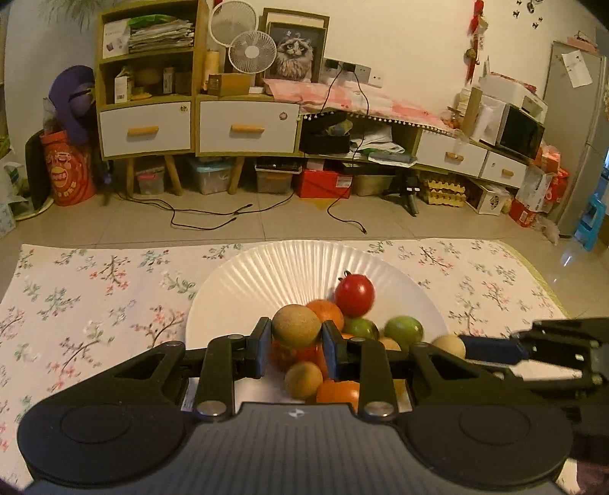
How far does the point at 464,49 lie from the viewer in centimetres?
103.3

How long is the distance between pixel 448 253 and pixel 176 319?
0.364 metres

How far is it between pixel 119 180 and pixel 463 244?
1242 mm

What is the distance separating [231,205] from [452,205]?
1.145 metres

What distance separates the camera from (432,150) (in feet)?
3.690

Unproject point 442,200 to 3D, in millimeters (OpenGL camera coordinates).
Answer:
(769, 316, -1328)

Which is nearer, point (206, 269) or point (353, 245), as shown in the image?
point (206, 269)

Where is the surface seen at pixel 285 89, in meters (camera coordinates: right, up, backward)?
(-0.041, 0.640, -0.925)

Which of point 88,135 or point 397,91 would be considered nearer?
point 88,135

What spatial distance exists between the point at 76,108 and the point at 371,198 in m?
1.354

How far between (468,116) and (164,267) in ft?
4.907

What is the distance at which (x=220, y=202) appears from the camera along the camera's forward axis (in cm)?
107.1

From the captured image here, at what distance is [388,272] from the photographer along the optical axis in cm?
27.2

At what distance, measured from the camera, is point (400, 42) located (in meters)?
1.010

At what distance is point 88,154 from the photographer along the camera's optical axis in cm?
92.1

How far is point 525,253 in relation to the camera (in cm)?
116.4

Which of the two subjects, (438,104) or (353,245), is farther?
(438,104)

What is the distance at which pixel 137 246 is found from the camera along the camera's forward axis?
81.9 cm

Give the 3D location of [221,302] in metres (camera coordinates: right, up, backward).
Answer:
(-0.060, -0.033, -0.220)

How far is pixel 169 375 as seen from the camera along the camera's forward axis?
74 mm

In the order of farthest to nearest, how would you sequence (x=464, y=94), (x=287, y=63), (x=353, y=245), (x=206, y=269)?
(x=464, y=94), (x=287, y=63), (x=353, y=245), (x=206, y=269)

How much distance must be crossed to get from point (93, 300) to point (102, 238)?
76.3cm

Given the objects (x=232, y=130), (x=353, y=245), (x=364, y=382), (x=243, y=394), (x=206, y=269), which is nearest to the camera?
(x=364, y=382)
